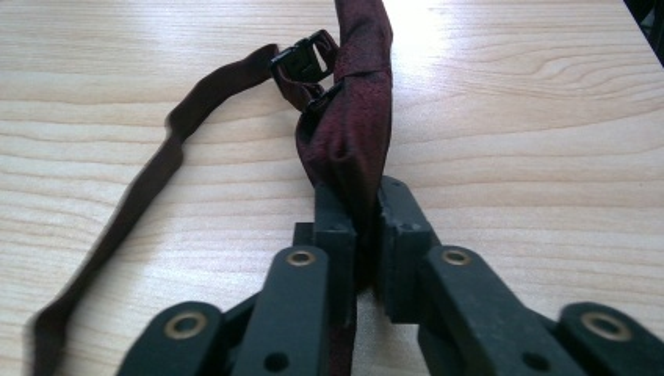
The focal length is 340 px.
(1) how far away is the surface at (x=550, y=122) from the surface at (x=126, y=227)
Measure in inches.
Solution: 6.5 inches
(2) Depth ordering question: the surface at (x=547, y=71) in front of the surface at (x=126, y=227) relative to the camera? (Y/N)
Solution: N
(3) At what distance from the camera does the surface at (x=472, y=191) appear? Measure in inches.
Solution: 4.8 inches
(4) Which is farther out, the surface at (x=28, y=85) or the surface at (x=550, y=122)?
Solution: the surface at (x=28, y=85)
